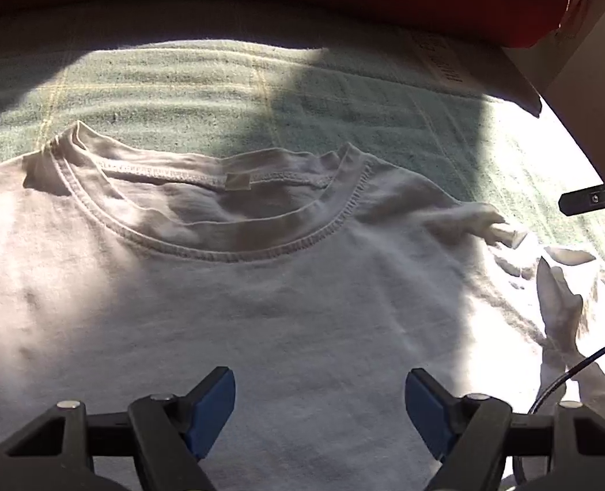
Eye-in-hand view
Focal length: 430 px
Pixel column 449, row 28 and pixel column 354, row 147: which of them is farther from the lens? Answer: pixel column 449, row 28
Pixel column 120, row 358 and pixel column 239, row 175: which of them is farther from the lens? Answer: pixel column 239, row 175
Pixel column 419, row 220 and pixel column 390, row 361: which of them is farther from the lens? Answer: pixel column 419, row 220
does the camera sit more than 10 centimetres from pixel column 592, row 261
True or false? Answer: True.
